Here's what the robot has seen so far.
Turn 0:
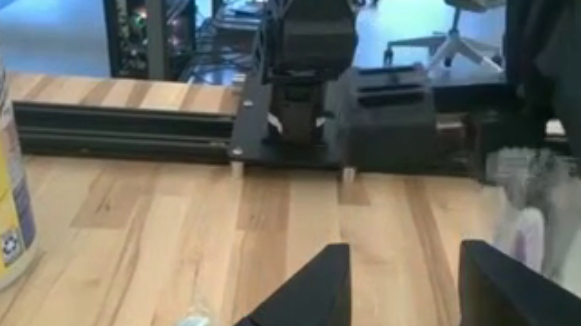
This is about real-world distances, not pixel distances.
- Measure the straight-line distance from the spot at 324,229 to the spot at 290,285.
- 42.0 centimeters
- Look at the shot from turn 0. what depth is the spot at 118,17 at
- 230.5 centimeters
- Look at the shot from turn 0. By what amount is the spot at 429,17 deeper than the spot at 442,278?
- 314.2 centimeters
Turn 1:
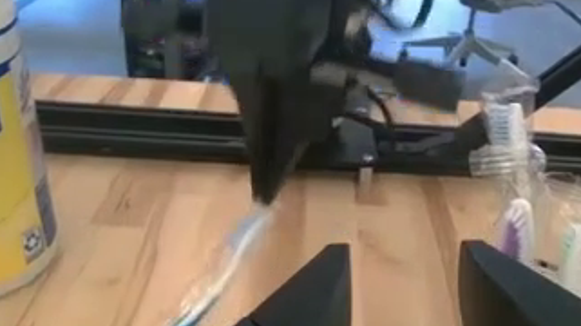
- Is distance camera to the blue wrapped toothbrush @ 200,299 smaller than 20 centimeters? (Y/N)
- N
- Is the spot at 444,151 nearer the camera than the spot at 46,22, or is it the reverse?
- the spot at 444,151
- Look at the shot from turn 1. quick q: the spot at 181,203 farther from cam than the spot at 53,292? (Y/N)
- Y
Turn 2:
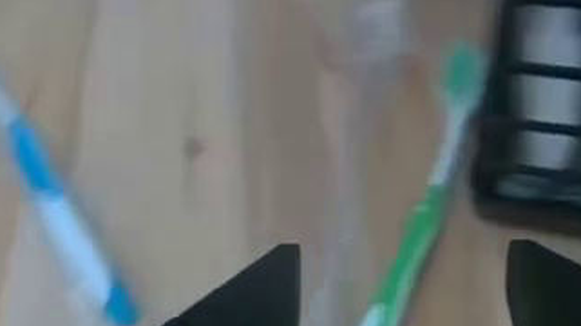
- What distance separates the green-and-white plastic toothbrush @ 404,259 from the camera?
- 19.9 centimeters
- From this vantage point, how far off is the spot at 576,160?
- 17.3 centimeters
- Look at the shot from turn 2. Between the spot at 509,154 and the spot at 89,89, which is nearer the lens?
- the spot at 509,154
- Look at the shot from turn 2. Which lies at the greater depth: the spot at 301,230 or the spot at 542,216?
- the spot at 301,230
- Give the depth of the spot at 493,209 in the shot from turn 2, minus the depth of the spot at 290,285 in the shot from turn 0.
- 11.1 centimeters
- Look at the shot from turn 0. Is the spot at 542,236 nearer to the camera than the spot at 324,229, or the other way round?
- the spot at 542,236
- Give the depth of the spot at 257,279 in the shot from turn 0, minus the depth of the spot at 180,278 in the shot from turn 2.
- 22.9 centimeters
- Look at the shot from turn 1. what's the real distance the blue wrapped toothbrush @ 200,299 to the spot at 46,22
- 320.8 centimeters
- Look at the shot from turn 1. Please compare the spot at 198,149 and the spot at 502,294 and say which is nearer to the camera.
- the spot at 502,294
